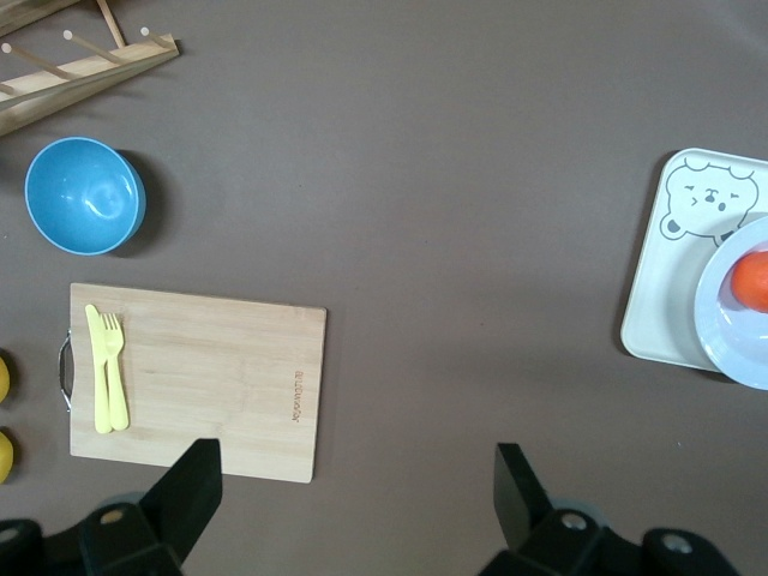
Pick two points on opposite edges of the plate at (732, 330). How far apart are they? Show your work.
Real span ≈ 18.0 cm
Edges: (730, 237), (730, 377)
Span in the image = 377 - 237 = 140 px
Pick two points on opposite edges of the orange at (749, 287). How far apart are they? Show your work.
Real span ≈ 6.6 cm
Edges: (749, 253), (749, 307)
Span in the image = 307 - 253 = 54 px
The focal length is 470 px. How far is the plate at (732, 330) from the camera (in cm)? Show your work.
Distance = focal length · real span / span in the image = 470 · 18.0 / 140 = 60.4 cm
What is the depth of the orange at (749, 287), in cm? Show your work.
Distance = focal length · real span / span in the image = 470 · 6.6 / 54 = 57.4 cm
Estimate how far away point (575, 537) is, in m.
0.100
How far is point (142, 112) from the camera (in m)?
0.573
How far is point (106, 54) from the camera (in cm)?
51.8
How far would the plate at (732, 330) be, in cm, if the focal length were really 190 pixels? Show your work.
Distance = focal length · real span / span in the image = 190 · 18.0 / 140 = 24.4 cm
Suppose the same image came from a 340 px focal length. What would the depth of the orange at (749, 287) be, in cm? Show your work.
Distance = focal length · real span / span in the image = 340 · 6.6 / 54 = 41.6 cm
